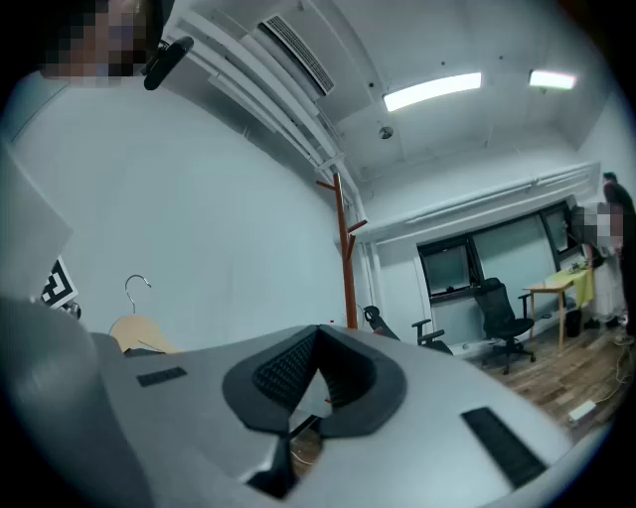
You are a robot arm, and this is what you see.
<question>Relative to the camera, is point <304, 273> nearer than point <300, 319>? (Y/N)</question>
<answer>N</answer>
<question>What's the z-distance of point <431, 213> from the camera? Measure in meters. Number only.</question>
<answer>1.42</answer>
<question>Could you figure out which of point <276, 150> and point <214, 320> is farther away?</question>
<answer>point <276, 150></answer>
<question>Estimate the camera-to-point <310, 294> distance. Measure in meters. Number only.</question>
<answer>1.31</answer>
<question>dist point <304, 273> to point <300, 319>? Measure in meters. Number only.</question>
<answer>0.40</answer>
